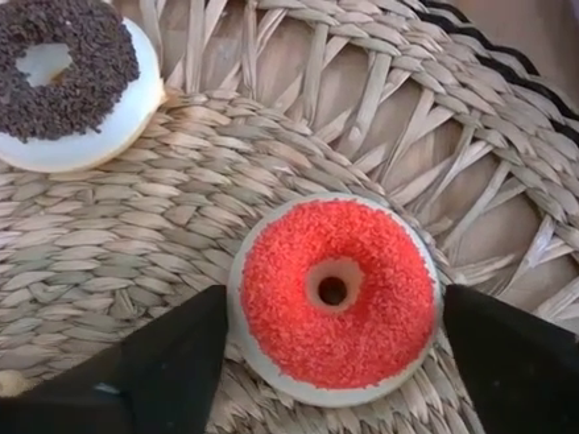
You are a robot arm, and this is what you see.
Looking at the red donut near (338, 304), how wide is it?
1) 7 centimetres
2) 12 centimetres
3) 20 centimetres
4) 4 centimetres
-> 4
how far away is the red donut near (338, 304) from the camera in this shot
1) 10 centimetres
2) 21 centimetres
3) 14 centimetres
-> 1
